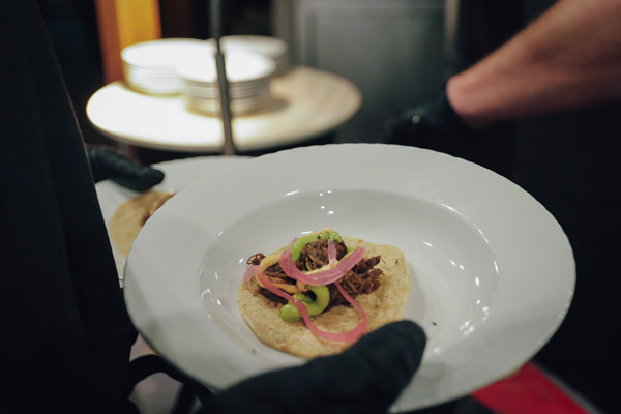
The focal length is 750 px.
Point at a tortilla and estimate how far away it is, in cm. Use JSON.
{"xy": [335, 316], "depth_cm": 49.0}
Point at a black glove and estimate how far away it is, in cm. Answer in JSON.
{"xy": [434, 129], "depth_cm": 76.3}
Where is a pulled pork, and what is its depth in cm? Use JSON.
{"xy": [318, 260], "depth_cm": 49.6}
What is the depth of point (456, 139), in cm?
77.8
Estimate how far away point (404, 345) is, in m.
0.385
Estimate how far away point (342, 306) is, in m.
0.500
